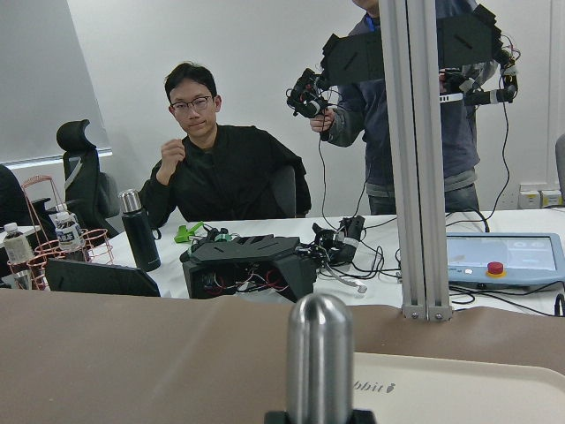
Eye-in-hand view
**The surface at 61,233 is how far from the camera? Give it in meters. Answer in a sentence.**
The estimated depth of the surface at 61,233 from the camera is 1.18 meters.

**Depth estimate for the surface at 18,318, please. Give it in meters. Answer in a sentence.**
As far as I can tell, the surface at 18,318 is 0.84 meters from the camera.

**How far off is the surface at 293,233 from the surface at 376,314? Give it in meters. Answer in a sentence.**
In the real scene, the surface at 376,314 and the surface at 293,233 are separated by 0.71 meters, point to point.

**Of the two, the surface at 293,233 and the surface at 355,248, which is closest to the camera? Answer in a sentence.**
Between the surface at 355,248 and the surface at 293,233, the nearer to the camera turns out to be the surface at 355,248.

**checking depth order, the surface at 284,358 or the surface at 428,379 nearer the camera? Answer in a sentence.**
Measured from the camera, the closer of the surface at 284,358 and the surface at 428,379 is the surface at 428,379.

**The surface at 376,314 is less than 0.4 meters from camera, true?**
No.

